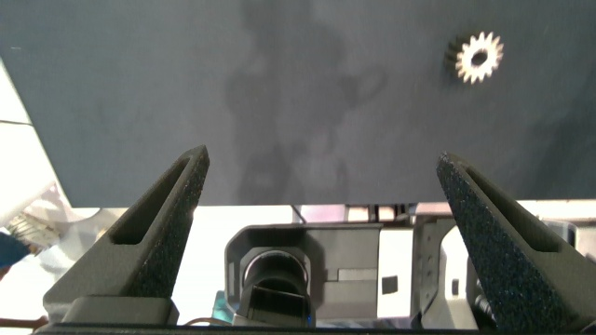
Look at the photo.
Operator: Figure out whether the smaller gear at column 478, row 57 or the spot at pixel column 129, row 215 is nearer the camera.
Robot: the spot at pixel column 129, row 215
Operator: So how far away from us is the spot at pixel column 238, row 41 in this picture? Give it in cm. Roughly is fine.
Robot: 28 centimetres
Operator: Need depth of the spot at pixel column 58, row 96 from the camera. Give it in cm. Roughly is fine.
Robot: 30 centimetres
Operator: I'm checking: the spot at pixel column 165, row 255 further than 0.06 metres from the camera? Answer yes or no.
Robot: yes
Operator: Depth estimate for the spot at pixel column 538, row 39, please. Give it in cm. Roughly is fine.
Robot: 29 centimetres
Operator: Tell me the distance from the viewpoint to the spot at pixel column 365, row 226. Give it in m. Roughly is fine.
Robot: 0.46 metres
